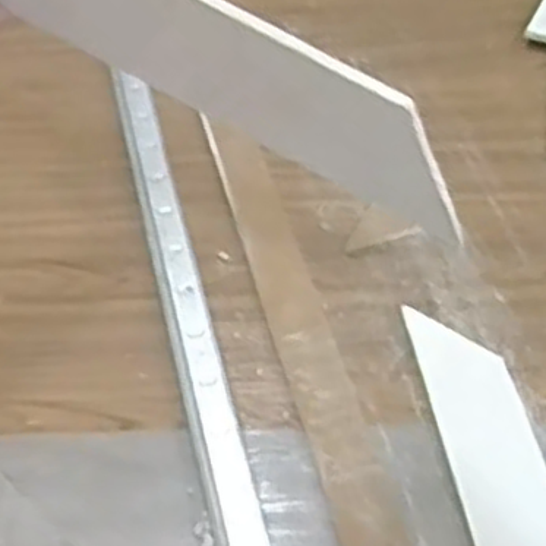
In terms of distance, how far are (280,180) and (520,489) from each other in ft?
1.368

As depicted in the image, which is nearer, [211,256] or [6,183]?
[211,256]

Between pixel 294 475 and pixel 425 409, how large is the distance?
122 mm

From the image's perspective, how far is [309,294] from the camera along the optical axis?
2.936 ft

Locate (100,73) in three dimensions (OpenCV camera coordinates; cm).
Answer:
(-20.7, -23.8, 113.9)

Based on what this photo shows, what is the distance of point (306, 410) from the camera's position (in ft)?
2.613

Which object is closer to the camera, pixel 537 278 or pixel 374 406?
pixel 374 406

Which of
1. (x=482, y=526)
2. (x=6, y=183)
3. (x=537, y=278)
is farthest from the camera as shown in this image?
(x=6, y=183)

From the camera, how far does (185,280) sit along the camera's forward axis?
35.12 inches

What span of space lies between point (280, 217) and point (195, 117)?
0.605 feet

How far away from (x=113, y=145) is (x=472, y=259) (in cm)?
41.5

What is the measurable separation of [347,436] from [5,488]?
0.283m

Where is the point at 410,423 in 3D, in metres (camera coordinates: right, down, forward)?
(0.112, 0.123, 0.791)

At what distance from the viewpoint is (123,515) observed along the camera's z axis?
758 millimetres

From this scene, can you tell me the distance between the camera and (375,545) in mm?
710

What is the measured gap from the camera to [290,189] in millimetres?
1003

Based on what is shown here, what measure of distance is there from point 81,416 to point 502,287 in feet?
1.300

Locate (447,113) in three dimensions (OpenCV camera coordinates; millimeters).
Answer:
(192, -177, 1068)

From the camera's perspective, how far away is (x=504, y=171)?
1.014 meters

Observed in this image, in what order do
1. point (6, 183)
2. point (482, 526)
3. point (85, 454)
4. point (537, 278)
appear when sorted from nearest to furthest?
point (482, 526) < point (85, 454) < point (537, 278) < point (6, 183)

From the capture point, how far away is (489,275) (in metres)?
0.897

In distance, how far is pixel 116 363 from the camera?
33.97 inches

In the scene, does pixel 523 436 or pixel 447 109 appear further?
pixel 447 109
